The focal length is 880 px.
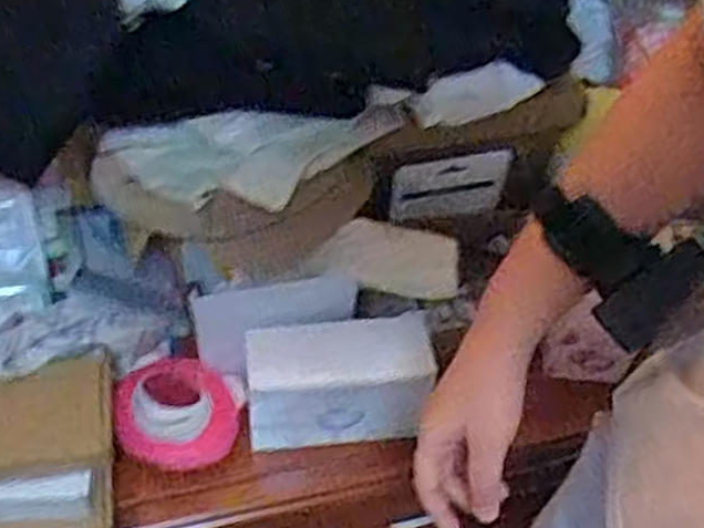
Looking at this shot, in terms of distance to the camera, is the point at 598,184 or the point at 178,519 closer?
the point at 598,184

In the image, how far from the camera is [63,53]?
0.639 metres

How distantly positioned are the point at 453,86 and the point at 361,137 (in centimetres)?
8.3

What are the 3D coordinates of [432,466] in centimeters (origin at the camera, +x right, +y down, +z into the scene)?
(5.0, 12.7, 55.9)

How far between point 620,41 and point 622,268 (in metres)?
0.463

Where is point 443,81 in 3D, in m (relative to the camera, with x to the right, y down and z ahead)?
(0.072, -0.144, 0.700)

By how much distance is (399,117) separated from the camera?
2.378ft

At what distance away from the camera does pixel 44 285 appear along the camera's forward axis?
0.772m

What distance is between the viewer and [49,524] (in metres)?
0.697

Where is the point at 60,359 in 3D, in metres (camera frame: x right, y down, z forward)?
(-0.241, 0.079, 0.716)

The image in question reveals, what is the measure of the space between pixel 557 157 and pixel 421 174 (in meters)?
0.148

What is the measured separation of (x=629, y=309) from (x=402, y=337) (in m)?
0.271

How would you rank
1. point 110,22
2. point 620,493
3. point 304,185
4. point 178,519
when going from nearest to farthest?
1. point 620,493
2. point 110,22
3. point 304,185
4. point 178,519

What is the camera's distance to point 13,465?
2.173ft

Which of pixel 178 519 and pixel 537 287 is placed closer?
pixel 537 287

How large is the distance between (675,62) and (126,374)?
0.522m

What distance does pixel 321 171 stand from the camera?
26.94 inches

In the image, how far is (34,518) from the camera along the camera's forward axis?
69.1 cm

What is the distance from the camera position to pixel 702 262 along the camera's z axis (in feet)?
1.666

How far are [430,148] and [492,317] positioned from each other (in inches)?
10.55

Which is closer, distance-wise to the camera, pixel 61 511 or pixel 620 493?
pixel 620 493

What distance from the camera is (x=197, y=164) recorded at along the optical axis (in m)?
0.688

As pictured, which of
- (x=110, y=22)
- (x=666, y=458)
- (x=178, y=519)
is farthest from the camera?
(x=178, y=519)
